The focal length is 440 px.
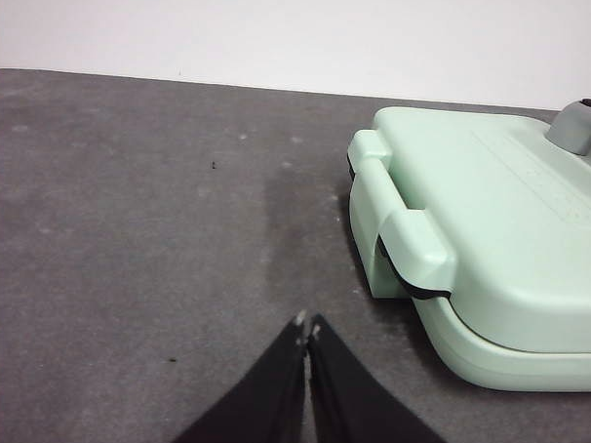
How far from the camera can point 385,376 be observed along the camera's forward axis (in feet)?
0.850

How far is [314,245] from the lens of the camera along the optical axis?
361 mm

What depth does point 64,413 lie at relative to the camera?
0.729 ft

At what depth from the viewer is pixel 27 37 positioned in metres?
0.630

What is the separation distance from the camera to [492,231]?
0.768 ft

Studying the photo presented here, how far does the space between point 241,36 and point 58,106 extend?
0.884 feet

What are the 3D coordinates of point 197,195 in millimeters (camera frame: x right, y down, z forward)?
(-90, -24, 408)

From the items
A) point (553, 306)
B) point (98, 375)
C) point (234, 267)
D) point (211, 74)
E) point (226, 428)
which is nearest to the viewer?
point (226, 428)

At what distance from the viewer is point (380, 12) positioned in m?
0.657

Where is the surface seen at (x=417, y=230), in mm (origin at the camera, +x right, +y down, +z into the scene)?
(68, 5, 245)

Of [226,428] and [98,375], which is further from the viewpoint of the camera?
[98,375]

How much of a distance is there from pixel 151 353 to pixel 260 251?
118 mm

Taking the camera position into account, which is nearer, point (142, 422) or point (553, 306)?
point (553, 306)

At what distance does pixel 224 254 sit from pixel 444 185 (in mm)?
167

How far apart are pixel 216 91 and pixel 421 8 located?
12.97 inches

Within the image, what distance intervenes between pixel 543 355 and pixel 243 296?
181 millimetres

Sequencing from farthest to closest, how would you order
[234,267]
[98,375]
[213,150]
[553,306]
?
1. [213,150]
2. [234,267]
3. [98,375]
4. [553,306]

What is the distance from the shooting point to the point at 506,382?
22.0 cm

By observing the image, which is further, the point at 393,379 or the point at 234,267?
the point at 234,267

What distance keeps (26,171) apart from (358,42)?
1.599 feet

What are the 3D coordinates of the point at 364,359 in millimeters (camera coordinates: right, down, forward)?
(42, 84, 268)

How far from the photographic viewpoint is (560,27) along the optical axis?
0.686 m

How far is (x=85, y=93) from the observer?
60.3 cm
